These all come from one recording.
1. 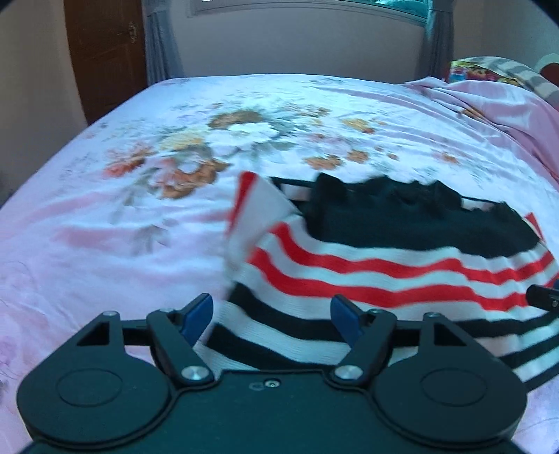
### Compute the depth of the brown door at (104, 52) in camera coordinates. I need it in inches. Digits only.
52.8

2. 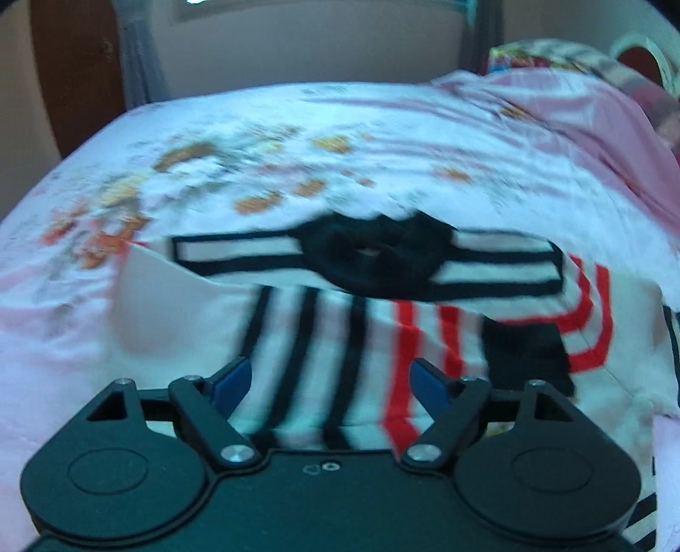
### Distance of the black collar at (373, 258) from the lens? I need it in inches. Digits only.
10.9

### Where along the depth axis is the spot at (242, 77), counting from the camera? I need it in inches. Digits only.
54.8

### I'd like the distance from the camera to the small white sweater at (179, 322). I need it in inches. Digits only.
8.8

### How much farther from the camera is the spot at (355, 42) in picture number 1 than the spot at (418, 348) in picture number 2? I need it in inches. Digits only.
41.8

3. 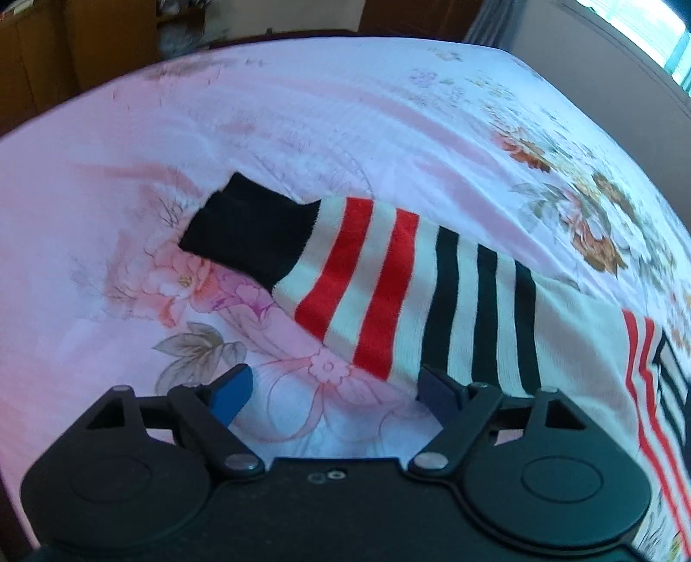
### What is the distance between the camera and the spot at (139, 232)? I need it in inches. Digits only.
6.5

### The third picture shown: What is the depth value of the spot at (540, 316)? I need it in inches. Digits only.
7.8

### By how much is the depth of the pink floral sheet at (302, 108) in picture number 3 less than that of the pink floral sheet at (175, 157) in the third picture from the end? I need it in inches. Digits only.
6.0

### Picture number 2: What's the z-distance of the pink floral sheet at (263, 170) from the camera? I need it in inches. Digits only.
16.3

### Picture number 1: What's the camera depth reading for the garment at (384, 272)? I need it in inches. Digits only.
8.2

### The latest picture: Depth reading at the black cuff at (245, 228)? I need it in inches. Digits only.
7.1

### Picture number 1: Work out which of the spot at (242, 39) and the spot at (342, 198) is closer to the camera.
spot at (342, 198)

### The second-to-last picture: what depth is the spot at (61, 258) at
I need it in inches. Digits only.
12.4

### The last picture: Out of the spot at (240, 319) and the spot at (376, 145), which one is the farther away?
spot at (376, 145)

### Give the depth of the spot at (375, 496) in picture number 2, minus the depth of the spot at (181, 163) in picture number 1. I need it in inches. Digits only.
-13.6

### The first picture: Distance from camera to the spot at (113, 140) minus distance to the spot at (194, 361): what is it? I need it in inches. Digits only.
17.4

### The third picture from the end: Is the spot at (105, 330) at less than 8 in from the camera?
Yes.

